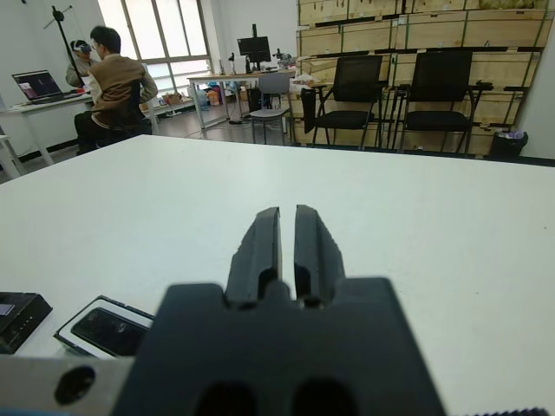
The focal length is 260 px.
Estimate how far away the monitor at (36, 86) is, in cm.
250.6
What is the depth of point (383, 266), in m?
0.289
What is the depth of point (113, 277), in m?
0.302
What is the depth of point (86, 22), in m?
3.330
